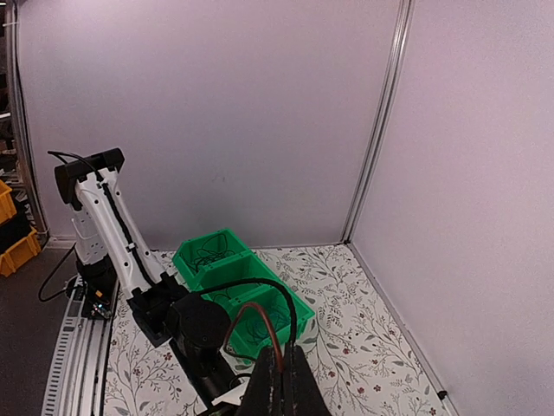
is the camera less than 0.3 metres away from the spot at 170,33 No
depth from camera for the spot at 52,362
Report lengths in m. 0.439 metres or so.
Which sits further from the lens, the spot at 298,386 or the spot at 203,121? That's the spot at 203,121.
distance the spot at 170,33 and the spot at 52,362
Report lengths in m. approx 0.789 metres
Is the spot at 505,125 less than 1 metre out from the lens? Yes
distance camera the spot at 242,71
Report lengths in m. 0.676 metres from the camera.
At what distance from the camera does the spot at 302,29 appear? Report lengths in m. Looks like 0.647 metres.
